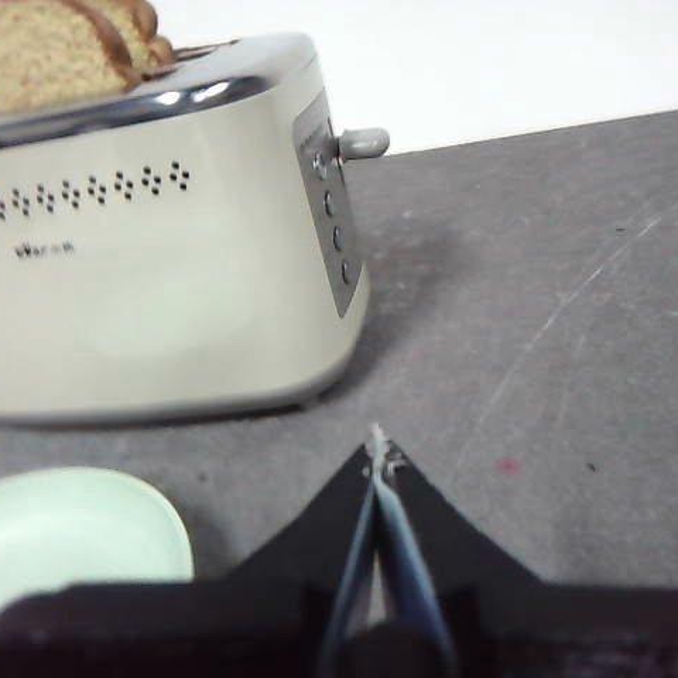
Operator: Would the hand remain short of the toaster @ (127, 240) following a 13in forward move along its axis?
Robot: Nope.
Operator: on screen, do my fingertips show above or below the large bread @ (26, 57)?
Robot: In the image, the fingertips are below the large bread @ (26, 57).
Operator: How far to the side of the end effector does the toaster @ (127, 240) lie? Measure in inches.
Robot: Around 4.6in left.
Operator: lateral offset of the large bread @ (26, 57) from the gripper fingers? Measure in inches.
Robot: Around 6.9in left.
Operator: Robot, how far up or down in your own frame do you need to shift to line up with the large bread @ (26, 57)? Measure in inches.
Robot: Roughly 3.4in up.
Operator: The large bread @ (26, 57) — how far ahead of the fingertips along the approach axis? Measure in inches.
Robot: Around 9.1in forward.
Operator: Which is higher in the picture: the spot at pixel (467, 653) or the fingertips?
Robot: In the picture, the fingertips appear higher than the spot at pixel (467, 653).
